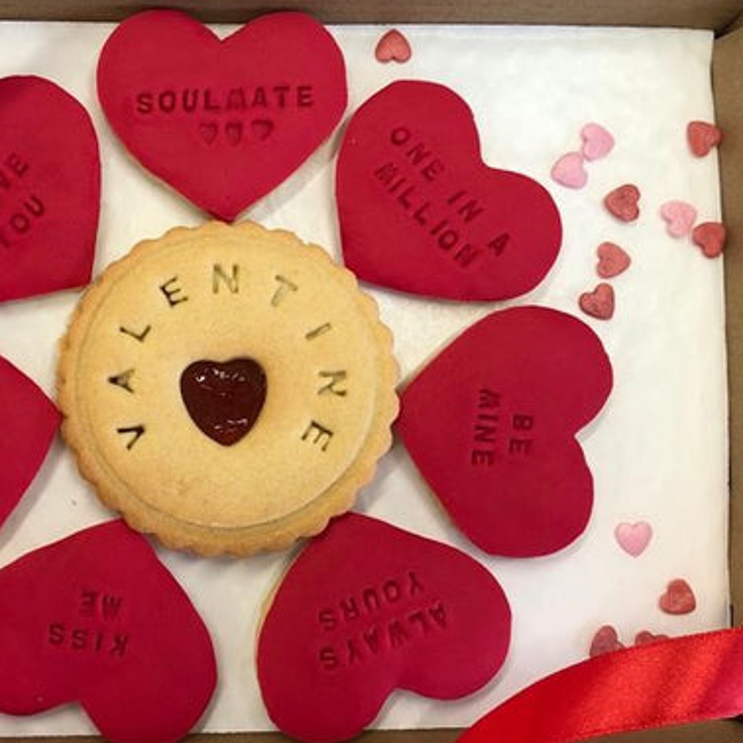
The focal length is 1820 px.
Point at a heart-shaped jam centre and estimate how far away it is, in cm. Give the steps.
Position in the image: (225, 398)
Opposite edges: (217, 443), (232, 358)
Size in the image = √((232 − 217)² + (443 − 358)²) = 86 px
True size ≈ 1.9 cm
Depth = focal length × true size / size in the image = 1820 × 1.9 / 86 = 40.2 cm
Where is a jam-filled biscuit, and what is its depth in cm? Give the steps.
Position in the image: (228, 390)
Opposite edges: (63, 354), (390, 421)
Size in the image = √((390 − 63)² + (421 − 354)²) = 334 px
True size ≈ 7.2 cm
Depth = focal length × true size / size in the image = 1820 × 7.2 / 334 = 39.2 cm
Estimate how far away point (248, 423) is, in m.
0.406
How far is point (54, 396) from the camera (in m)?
0.410
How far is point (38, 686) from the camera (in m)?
0.397
